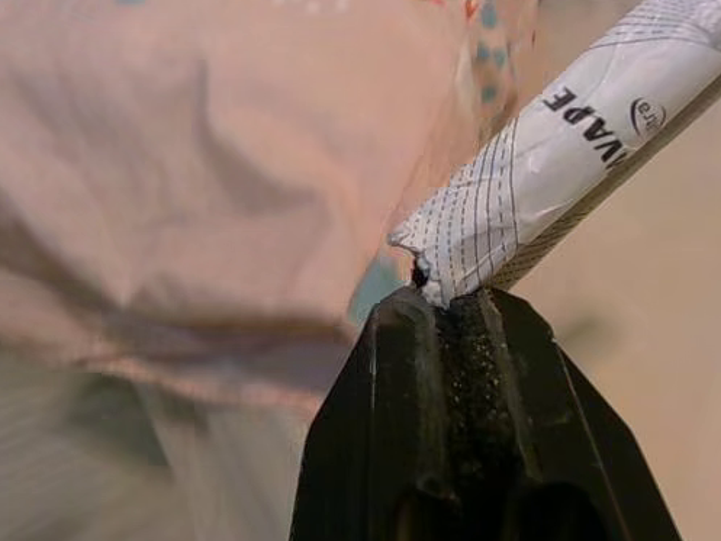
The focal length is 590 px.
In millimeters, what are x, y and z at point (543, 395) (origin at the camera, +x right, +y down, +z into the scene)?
(21, 14, 67)

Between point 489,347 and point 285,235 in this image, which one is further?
point 285,235

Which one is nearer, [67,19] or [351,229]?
[351,229]

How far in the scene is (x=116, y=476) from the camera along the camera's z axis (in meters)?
0.833

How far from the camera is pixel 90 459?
84.6 cm

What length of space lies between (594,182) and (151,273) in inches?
7.87

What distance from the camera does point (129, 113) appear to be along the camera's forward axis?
0.249 metres

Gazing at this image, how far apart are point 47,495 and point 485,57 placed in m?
0.836

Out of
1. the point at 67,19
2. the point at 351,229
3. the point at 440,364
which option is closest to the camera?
the point at 440,364

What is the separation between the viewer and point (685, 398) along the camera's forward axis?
0.819 feet

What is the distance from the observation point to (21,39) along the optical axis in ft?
0.895

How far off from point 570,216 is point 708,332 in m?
0.229

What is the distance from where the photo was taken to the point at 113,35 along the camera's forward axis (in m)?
0.255

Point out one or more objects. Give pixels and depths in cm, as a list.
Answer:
- packet (612, 126): 8.4 cm

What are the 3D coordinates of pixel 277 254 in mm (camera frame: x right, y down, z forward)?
(-30, -6, 213)

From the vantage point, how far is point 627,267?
1.017 feet

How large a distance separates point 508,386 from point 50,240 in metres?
0.246

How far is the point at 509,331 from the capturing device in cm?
7.6
